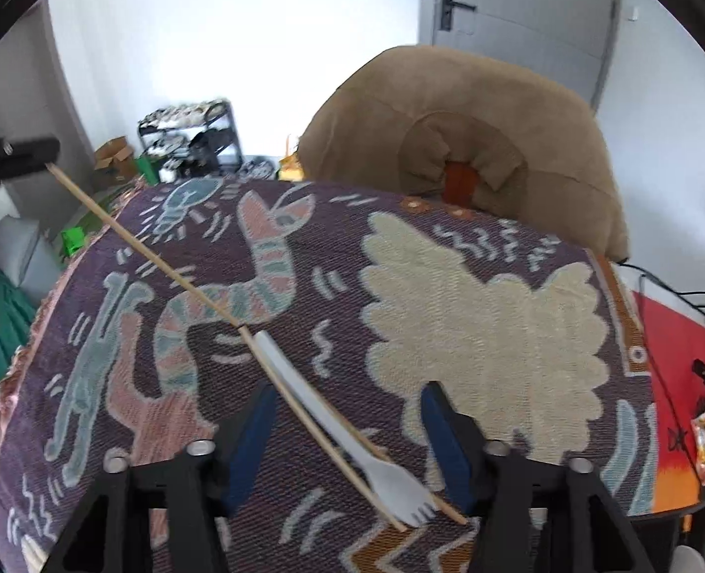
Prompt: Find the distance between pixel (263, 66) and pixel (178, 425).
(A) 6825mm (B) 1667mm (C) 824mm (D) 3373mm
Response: (B) 1667mm

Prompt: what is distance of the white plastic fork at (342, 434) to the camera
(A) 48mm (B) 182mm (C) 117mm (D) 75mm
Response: (B) 182mm

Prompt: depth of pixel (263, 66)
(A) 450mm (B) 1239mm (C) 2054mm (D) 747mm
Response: (B) 1239mm

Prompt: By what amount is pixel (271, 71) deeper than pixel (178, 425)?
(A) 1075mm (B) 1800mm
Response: (A) 1075mm

